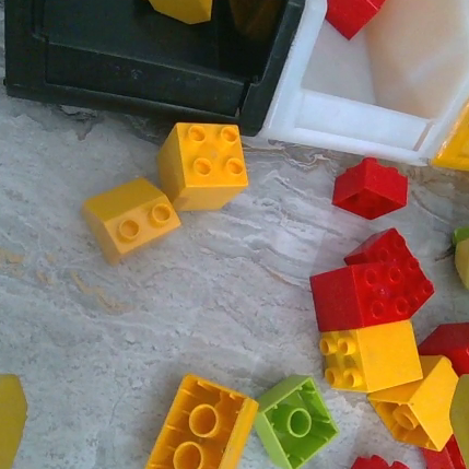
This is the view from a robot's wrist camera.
Which word wrongly describes where the red lego at (371, 190) is relative to the yellow brick at (132, 214), left or right?
[A] right
[B] left
Answer:
[B] left
If the yellow lego at (196, 455) were moved slightly leftward in the frame, would it get farther from the red lego at (371, 190) in the image?
[A] yes
[B] no
Answer:
[A] yes
